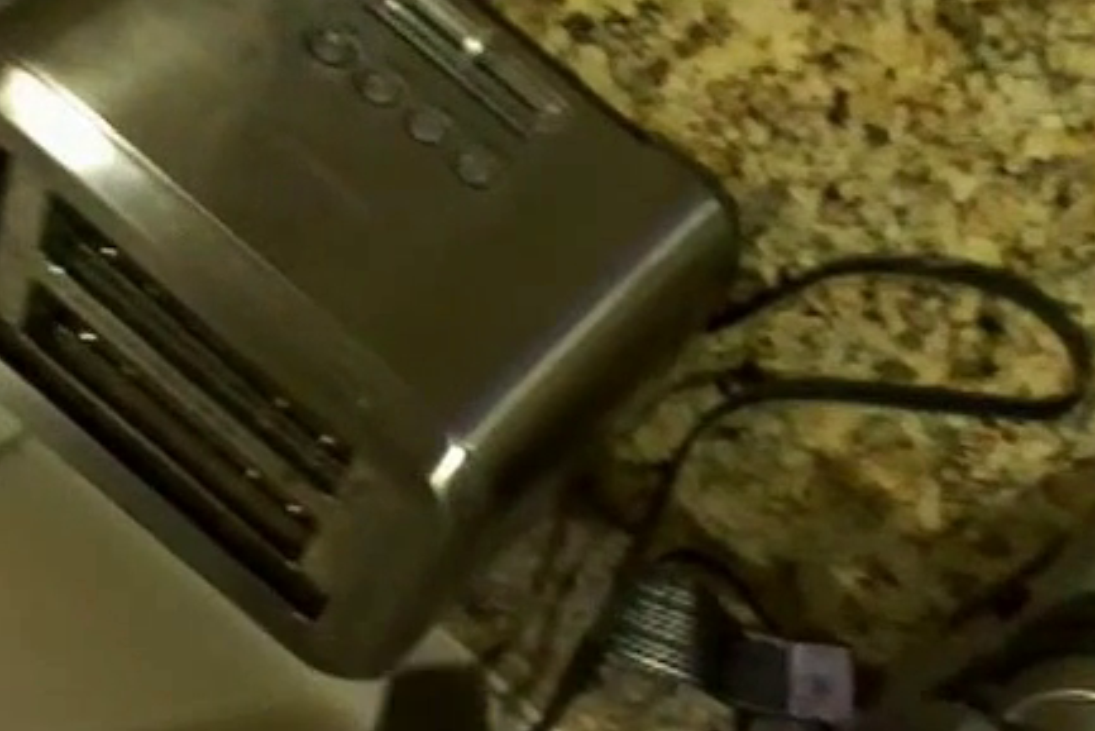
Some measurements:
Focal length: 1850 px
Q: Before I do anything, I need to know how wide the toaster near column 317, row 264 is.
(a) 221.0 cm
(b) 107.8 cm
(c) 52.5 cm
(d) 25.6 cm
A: d
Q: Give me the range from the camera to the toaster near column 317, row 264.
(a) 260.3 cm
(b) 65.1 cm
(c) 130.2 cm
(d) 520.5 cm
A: b
